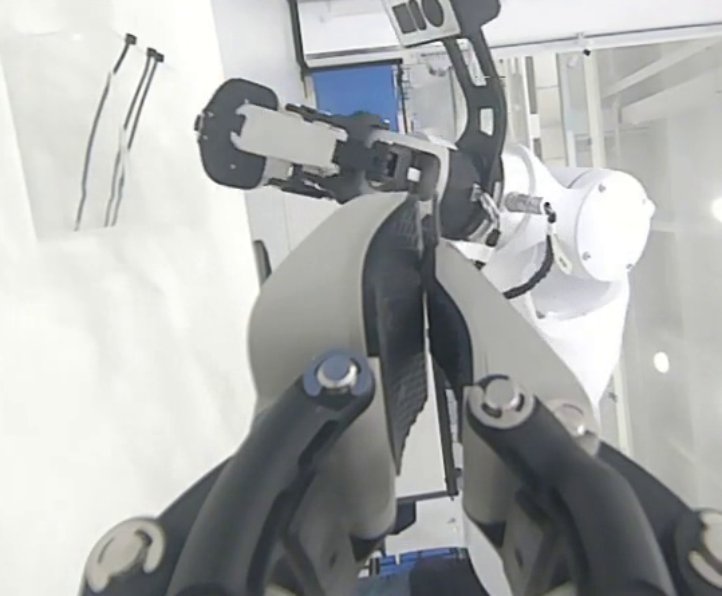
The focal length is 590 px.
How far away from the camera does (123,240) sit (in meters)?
0.404

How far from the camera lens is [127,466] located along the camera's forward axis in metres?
0.390

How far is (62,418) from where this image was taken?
1.073 ft

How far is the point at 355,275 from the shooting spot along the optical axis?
0.115 m

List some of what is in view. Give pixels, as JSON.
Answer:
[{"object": "thin black zip tie strap", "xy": [91, 139]}]

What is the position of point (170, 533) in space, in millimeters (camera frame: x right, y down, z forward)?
(-26, 31, 92)

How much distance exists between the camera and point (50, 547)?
0.312 m

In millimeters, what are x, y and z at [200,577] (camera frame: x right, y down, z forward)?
(-18, 32, 80)

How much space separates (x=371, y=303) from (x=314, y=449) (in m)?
0.030

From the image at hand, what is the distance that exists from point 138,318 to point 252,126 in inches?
6.79

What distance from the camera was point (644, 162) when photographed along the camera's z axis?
551.7 cm

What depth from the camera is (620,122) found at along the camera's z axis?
562.9 centimetres

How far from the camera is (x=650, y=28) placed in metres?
3.584
